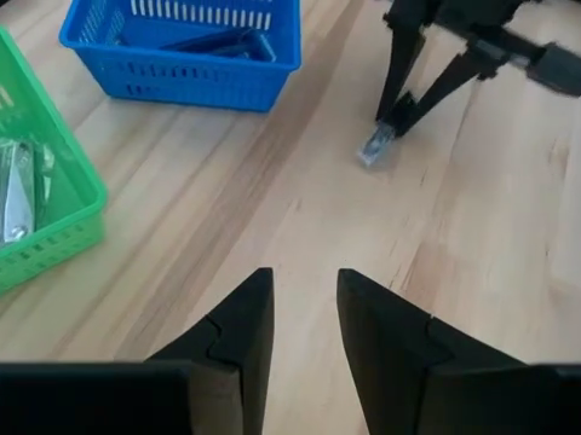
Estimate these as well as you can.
Depth of the surface at [65, 110] from the viewer?
[a] 10.9 in
[b] 15.6 in
[c] 5.3 in
[d] 7.6 in

[a]

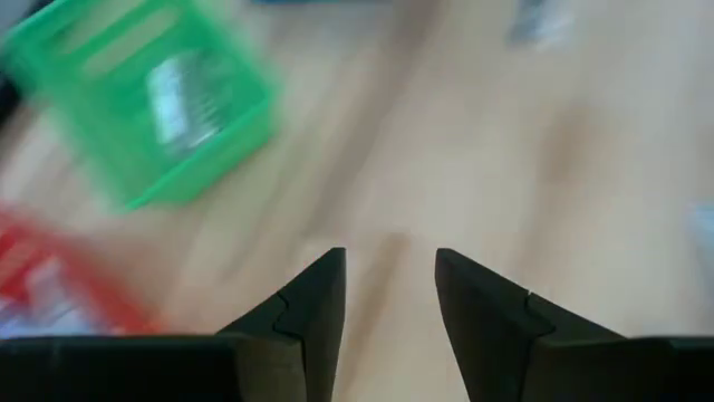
Depth of the surface at [71, 26] from the viewer?
[a] 9.4 in
[b] 6.0 in

[a]

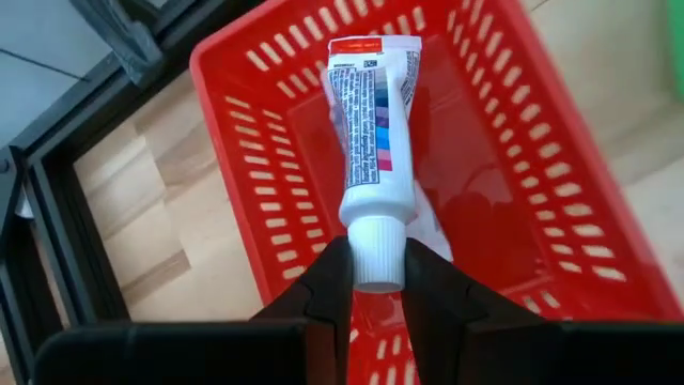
Depth of the surface at [623, 220] from the viewer?
[a] 6.7 in
[b] 1.9 in
[c] 1.0 in
[d] 3.6 in

[d]

